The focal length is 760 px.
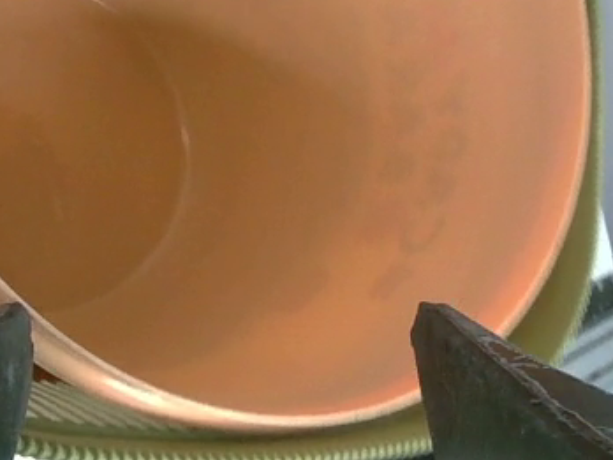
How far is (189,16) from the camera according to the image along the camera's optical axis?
1.325 ft

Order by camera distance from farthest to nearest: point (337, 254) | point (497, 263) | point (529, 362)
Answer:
point (337, 254) > point (497, 263) > point (529, 362)

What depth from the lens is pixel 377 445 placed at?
0.663 feet

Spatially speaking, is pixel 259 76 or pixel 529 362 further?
pixel 259 76

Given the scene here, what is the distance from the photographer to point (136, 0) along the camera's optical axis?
40.9 cm

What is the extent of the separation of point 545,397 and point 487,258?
181 millimetres

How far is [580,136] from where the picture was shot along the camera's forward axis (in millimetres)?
263

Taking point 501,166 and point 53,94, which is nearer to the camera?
point 501,166

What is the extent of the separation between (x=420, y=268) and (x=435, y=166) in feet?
0.148

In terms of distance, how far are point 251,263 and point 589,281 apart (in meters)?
0.162

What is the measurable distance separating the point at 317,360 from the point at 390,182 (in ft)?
0.300

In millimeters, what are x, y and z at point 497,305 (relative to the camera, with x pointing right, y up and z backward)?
(62, -25, -255)

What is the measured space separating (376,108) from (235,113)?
0.098 meters

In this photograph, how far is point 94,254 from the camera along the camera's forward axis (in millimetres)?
414

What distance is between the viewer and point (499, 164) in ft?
0.944

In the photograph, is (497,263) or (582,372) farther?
(582,372)

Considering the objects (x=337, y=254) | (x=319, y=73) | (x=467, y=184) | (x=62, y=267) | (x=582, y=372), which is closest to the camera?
(x=467, y=184)

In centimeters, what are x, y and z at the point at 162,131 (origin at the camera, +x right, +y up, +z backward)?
(-8.5, 5.8, -44.1)

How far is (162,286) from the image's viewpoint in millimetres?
407

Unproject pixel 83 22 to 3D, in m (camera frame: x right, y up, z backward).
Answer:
(-0.125, 0.116, -0.412)

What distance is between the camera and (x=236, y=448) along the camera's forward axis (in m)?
0.183

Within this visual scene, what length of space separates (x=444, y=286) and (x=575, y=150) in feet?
0.212

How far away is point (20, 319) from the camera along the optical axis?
0.136 m
